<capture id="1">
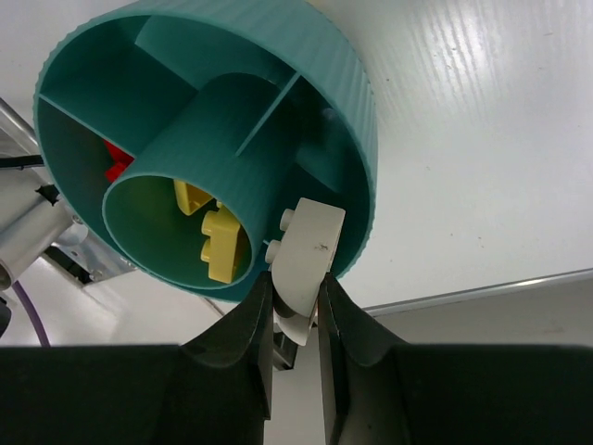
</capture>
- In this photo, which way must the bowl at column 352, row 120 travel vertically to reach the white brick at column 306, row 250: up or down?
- down
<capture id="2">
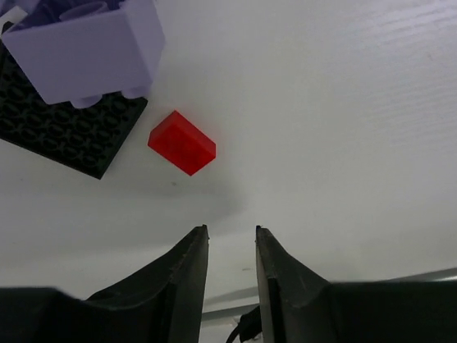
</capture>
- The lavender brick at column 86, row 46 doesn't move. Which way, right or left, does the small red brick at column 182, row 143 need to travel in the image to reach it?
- left
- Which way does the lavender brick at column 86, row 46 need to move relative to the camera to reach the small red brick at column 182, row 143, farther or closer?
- farther
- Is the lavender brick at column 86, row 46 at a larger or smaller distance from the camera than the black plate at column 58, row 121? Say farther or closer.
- closer
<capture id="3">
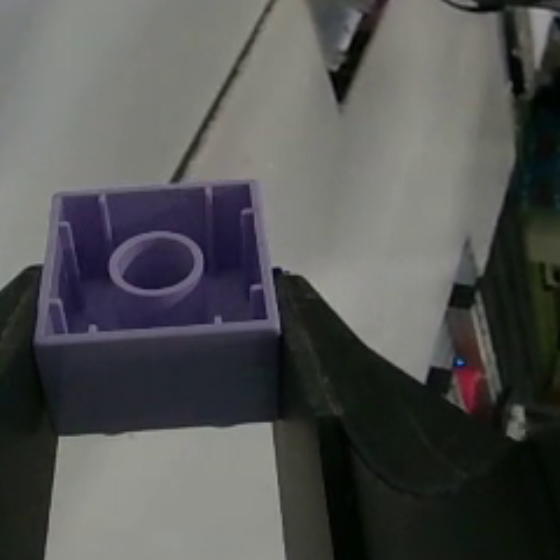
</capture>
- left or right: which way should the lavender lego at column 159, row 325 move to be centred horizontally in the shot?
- right
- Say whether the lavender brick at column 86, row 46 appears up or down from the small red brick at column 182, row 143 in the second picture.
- up
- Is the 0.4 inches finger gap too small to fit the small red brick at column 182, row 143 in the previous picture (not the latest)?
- yes
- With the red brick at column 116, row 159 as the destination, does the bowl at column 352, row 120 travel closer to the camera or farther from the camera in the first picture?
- farther
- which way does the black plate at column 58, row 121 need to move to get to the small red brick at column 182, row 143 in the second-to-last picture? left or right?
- right
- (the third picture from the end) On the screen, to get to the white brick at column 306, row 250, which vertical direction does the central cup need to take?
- down
